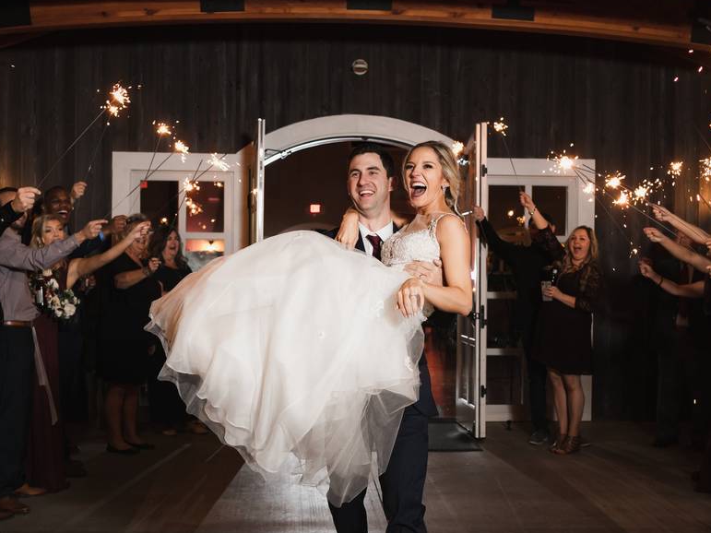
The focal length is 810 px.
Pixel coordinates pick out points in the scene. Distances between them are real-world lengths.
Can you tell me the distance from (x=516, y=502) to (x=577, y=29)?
12.9 feet

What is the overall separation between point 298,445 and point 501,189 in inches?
208

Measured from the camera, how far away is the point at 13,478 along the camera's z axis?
13.7ft

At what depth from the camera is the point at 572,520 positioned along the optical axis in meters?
4.14

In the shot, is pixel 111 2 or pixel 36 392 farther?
pixel 111 2

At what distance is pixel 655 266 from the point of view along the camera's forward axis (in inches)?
262

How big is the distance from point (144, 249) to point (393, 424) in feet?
12.1

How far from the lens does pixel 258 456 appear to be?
2.49 m

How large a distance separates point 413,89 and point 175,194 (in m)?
2.33

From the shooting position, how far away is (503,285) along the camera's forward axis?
7243mm

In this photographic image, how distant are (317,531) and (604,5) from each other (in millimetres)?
4934

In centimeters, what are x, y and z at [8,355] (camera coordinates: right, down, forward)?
(-176, 45, 411)

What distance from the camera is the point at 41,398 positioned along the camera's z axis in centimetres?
447

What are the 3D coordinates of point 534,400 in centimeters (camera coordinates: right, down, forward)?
(137, 103, 622)

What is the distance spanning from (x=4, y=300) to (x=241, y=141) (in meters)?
3.40

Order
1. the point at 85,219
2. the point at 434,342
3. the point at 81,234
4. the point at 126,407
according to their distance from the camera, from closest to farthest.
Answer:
the point at 81,234
the point at 126,407
the point at 85,219
the point at 434,342

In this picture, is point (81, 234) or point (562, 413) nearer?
point (81, 234)

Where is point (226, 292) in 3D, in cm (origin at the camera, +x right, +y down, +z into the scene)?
(-41, 8, 258)

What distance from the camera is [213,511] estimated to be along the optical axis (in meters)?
4.29

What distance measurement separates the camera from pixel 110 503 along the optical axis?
441 cm

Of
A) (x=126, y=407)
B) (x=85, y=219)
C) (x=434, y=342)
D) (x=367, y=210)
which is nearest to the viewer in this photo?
(x=367, y=210)

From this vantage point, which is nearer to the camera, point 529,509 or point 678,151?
point 529,509

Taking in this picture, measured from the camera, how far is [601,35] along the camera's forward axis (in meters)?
6.60
